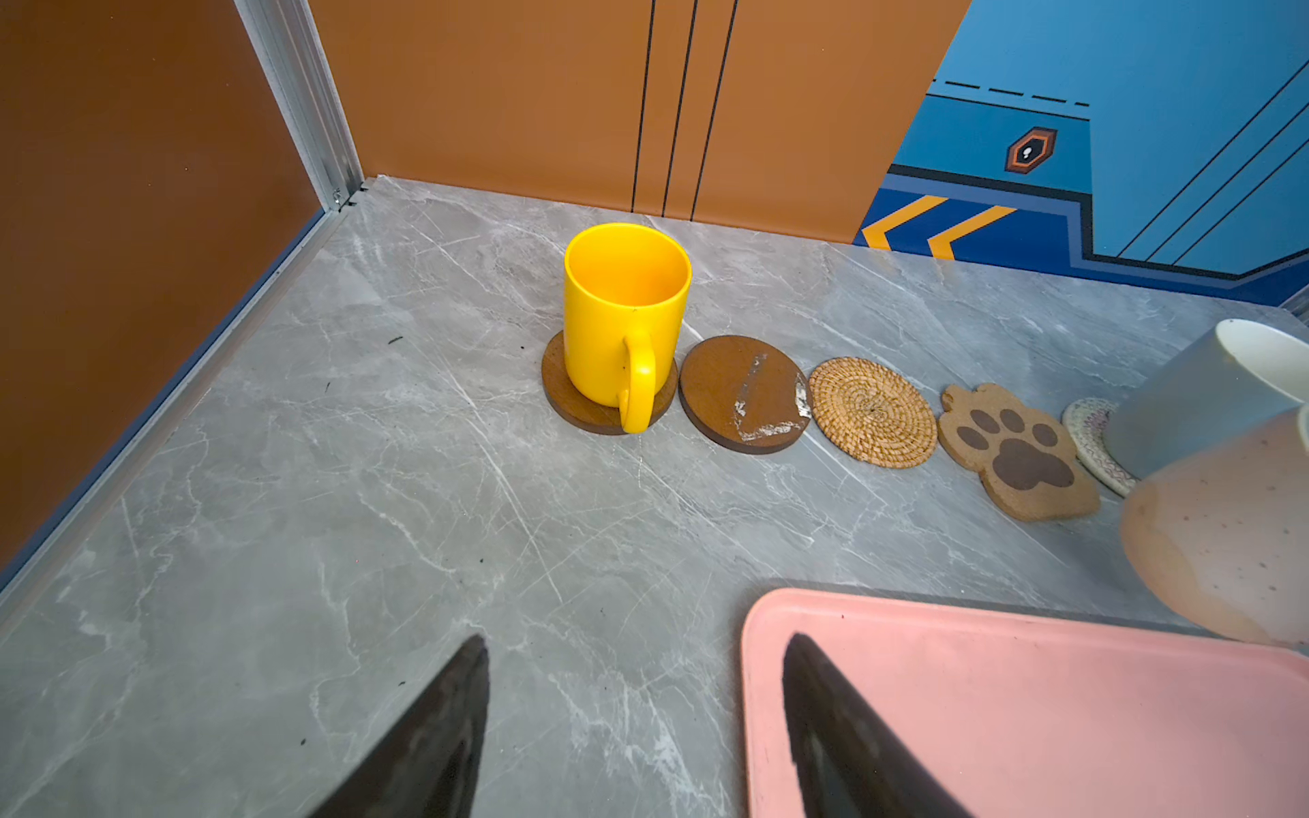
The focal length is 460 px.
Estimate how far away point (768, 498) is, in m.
0.33
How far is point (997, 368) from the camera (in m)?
0.44
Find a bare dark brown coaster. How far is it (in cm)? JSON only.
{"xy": [743, 390], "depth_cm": 36.9}
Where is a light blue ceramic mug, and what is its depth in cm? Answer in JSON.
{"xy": [1179, 410], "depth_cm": 32.7}
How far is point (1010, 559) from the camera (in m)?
0.32
